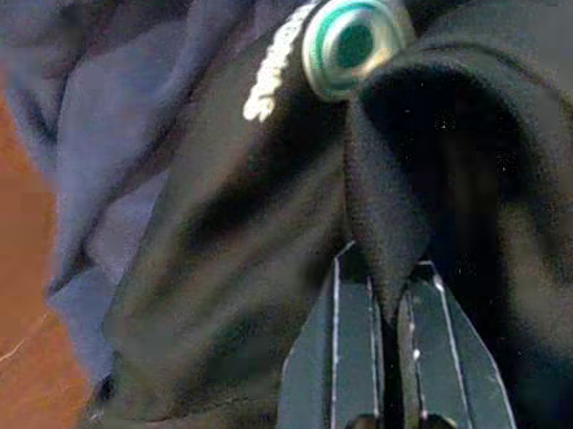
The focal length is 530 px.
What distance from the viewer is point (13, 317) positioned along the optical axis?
25.9 cm

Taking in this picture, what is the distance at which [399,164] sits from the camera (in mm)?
85

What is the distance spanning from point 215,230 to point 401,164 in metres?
0.045

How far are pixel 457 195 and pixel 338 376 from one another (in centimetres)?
4.4

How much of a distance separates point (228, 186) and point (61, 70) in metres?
0.160

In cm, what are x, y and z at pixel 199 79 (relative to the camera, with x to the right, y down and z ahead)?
(-3.4, -5.3, 20.8)

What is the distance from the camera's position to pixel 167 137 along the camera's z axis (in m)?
0.214

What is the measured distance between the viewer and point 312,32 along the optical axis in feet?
0.337

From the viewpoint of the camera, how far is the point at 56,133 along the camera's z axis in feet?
0.814

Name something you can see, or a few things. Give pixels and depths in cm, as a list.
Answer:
- black garment (540, 269): 8.8 cm

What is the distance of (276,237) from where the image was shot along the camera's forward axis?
0.113m

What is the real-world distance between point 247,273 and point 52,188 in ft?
0.624

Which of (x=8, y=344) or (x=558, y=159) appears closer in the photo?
(x=558, y=159)

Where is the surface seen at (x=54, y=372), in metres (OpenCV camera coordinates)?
(-0.100, 0.069, 0.242)

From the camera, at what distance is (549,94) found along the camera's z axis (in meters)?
0.076

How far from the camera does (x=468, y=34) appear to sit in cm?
8.3

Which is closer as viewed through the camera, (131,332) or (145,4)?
(131,332)
